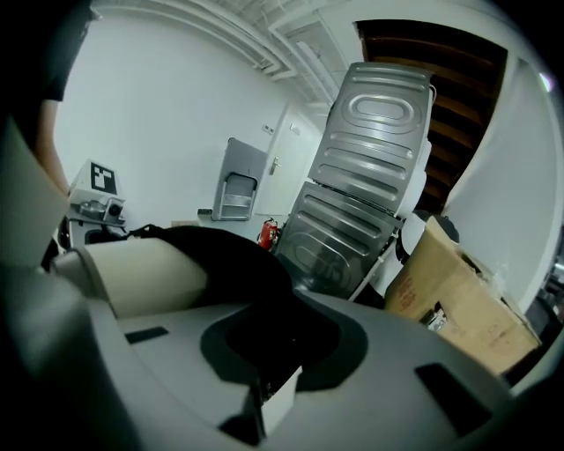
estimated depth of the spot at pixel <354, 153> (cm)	53.4
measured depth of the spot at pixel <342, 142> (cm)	56.4
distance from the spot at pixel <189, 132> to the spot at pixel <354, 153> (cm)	169.9
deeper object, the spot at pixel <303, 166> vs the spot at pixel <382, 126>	spot at pixel <303, 166>
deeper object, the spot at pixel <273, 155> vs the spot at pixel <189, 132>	spot at pixel <273, 155>
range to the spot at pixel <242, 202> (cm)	191.0
